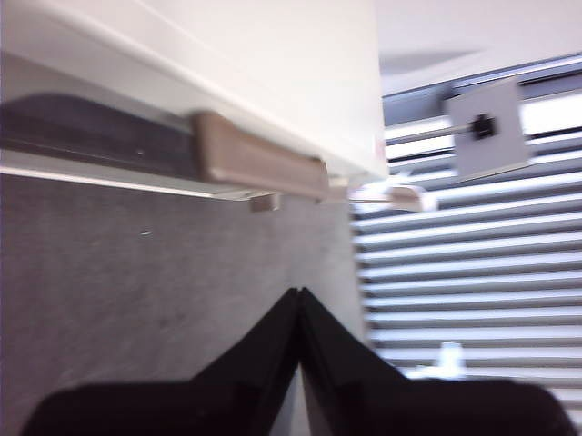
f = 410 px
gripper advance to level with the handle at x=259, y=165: 3in.
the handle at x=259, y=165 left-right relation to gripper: Left.
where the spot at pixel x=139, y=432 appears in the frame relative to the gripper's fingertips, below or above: Below.
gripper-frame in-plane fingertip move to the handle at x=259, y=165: 1in to the left, 1in up.
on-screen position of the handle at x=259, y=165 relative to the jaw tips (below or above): Above.
